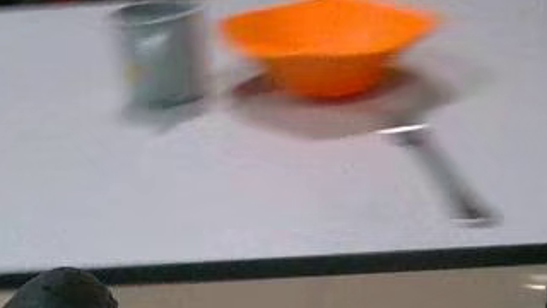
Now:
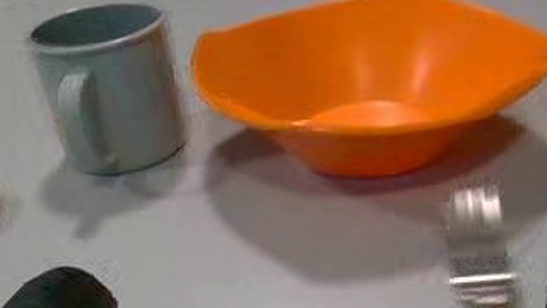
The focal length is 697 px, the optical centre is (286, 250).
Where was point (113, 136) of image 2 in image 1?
[168, 77]
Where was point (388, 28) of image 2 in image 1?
[331, 15]
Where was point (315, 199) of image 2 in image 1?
[302, 109]
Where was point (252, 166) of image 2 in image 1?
[256, 97]
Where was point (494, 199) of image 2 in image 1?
[408, 101]
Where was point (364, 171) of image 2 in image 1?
[331, 91]
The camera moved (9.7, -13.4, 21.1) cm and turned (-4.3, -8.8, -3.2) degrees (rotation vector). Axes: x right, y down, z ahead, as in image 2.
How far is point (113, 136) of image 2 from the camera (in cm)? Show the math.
In image 1: (168, 77)
Lens distortion: small
With the camera's turn undone = (168, 77) rotated by (4.3, 8.8, 3.2) degrees = (286, 19)
Disparity in x = 286 − 113 = 173 px
Pixels from centre = 286 − 286 = 0 px
Depth = (focal length × move right − pixels from centre × move ahead) ÷ disparity = (697 × 9.7 − 0 × 21.1) ÷ 173 = (6760.9 − 0) ÷ 173 = 6760.9 ÷ 173 = 39.1 cm
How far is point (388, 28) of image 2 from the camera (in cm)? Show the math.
In image 1: (331, 15)
Lens distortion: small
With the camera's turn undone = (331, 15) rotated by (4.3, 8.8, 3.2) degrees = (459, -45)
Disparity in y = -45 − 28 = -73 px
Pixels from centre = -45 − 250 = -295 px
Depth = (focal length × move down − pixels from centre × move ahead) ÷ disparity = (697 × (-13.4) − (-295) × 21.1) ÷ (-73) = (-9339.8 − (-6224.5)) ÷ (-73) = -3115.3 ÷ (-73) = 42.7 cm
